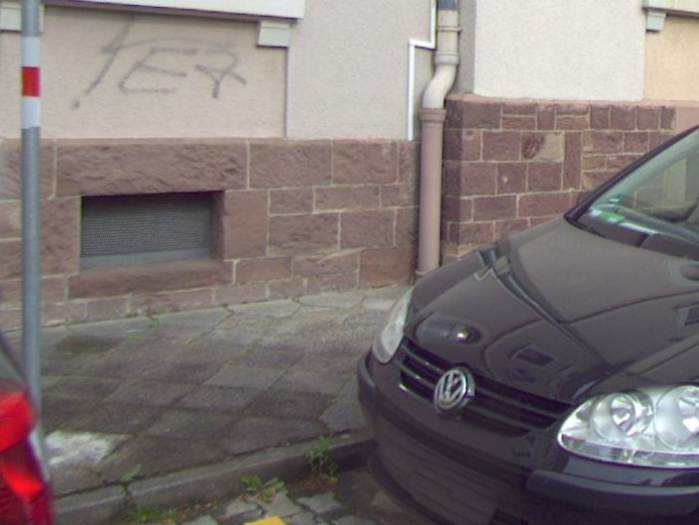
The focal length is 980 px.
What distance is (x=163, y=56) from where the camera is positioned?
18.5 feet

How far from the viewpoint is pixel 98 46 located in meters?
5.48

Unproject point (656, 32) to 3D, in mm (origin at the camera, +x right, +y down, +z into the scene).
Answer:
(2386, -1703, 7304)

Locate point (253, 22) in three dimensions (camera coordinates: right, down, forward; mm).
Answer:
(-568, -1370, 5885)

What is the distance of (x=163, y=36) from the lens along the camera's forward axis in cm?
564

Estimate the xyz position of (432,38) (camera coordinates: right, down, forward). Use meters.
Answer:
(0.55, -1.44, 6.50)

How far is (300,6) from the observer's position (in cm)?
592

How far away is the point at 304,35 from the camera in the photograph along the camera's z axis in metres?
6.03

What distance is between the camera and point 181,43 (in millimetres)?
5684

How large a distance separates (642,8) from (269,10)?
3.04 meters

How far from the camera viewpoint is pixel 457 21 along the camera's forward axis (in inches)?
253

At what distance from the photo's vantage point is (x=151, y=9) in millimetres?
5564

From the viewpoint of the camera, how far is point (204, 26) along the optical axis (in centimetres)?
576
